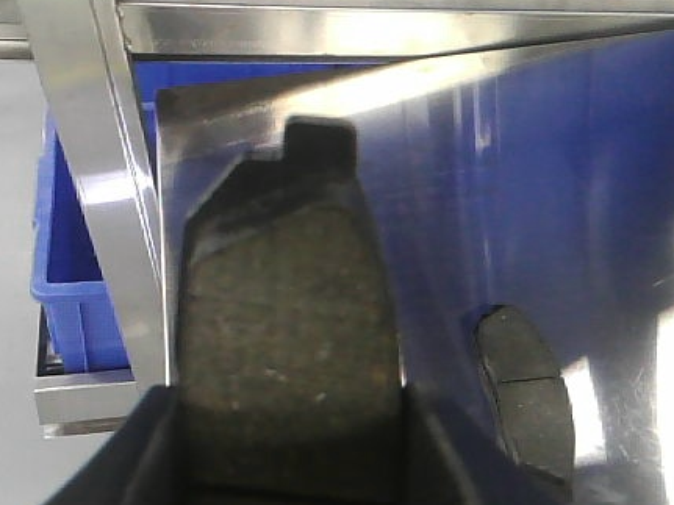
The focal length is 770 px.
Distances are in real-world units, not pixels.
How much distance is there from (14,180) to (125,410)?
3.220ft

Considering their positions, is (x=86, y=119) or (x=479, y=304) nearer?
(x=479, y=304)

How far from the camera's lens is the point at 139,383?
0.825m

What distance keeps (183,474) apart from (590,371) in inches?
13.14

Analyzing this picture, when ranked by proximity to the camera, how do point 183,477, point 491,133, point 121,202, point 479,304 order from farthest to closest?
1. point 121,202
2. point 491,133
3. point 479,304
4. point 183,477

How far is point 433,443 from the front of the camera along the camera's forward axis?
9.9 centimetres

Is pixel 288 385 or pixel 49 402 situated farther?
pixel 49 402

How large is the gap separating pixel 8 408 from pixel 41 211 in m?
0.538

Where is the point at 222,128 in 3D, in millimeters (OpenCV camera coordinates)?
(-82, -89, 548)

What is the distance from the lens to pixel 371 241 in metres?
0.111

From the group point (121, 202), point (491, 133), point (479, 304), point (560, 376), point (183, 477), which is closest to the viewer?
point (183, 477)

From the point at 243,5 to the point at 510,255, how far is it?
267 mm

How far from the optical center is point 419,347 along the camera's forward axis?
41.3cm

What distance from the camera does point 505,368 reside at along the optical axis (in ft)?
1.296

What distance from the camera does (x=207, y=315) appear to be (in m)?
0.108

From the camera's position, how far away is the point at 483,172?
514mm

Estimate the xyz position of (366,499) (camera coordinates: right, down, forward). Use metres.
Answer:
(0.004, 0.036, 0.114)

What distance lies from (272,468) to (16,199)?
171.6 cm

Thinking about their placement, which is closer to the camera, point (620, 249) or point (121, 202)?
point (620, 249)

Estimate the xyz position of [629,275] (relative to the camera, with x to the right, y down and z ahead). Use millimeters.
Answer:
(166, 13, 449)

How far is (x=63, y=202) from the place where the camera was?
3.063 feet

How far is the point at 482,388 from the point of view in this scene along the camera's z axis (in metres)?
0.396

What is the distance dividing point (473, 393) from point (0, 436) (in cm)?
106.9
